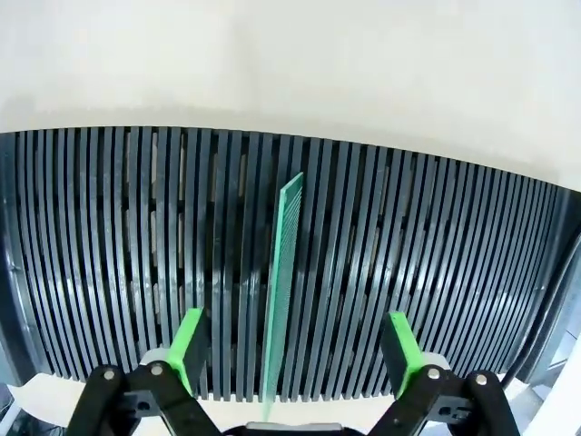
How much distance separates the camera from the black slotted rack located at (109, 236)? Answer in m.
Approximately 0.164 metres.

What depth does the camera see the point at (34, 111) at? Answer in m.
Approximately 0.156 metres.

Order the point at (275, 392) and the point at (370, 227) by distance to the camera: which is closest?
The point at (370, 227).

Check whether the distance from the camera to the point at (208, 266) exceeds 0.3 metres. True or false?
False.

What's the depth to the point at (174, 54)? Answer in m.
Approximately 0.163 metres.

